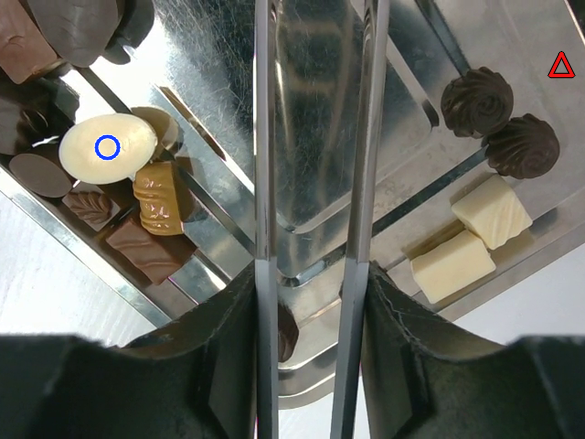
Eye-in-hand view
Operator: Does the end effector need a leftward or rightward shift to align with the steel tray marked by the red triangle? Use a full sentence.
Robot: The steel tray marked by the red triangle is positioned to the gripper's right.
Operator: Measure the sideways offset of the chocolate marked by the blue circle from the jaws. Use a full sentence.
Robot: Measured left/right from the fingertips, the chocolate marked by the blue circle sits 84 mm left.
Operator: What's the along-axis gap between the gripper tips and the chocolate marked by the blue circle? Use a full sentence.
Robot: To be level with the chocolate marked by the blue circle, the gripper must still advance 44 mm.
